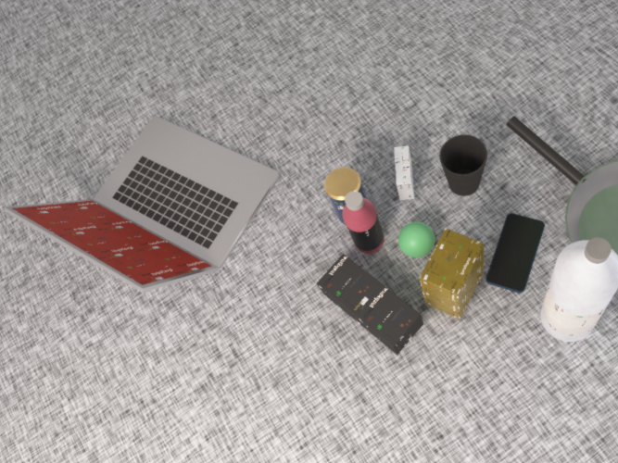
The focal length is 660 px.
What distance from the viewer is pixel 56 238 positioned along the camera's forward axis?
1.175 m

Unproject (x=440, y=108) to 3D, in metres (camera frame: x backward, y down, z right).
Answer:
(-1.320, -0.247, 0.265)

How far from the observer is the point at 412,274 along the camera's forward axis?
1.195 meters

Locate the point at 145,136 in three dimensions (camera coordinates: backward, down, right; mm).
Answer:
(-1449, -208, -358)

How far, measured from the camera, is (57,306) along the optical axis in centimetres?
134.2

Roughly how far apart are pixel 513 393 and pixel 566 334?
0.424 feet

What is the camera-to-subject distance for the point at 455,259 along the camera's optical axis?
3.402 feet

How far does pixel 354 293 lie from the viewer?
1138 mm

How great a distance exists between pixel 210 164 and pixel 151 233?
0.189 meters

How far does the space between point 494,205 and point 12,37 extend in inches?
50.10

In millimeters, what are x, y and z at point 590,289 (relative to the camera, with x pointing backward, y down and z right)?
(-866, 77, 376)

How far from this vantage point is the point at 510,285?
1137 millimetres

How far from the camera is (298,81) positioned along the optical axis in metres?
1.428

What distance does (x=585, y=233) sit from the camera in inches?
45.14

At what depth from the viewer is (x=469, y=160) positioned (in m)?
1.222

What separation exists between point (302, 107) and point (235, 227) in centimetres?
30.1
